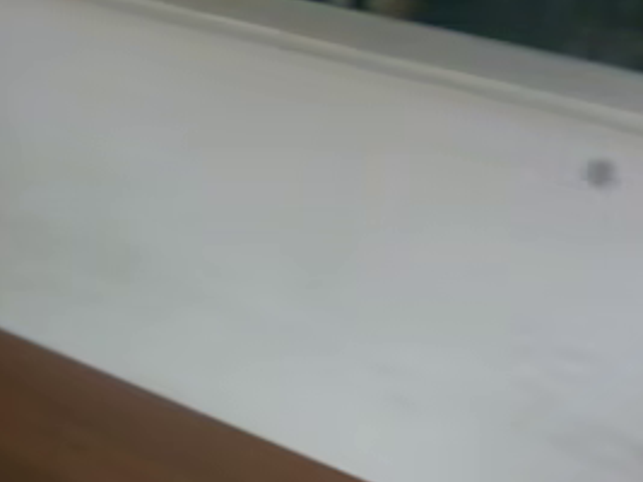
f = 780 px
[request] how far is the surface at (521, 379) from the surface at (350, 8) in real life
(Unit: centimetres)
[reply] Somewhere around 32.0 cm.
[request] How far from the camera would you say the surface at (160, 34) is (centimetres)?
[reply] Roughly 63.3 cm.
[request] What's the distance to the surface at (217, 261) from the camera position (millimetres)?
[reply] About 692 mm from the camera.
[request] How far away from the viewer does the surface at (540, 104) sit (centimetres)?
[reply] Its depth is about 56.8 cm.
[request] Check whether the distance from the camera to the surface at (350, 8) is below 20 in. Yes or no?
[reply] No
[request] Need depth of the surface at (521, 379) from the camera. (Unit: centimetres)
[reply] Close to 64.3 cm.
